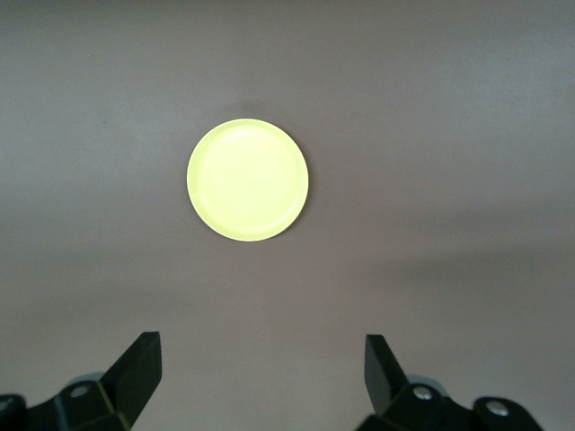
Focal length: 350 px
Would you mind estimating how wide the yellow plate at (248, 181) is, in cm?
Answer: From the image, the width of the yellow plate at (248, 181) is estimated at 18.5 cm.
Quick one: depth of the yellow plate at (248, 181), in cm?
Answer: In camera coordinates, the yellow plate at (248, 181) has a depth of 54.2 cm.
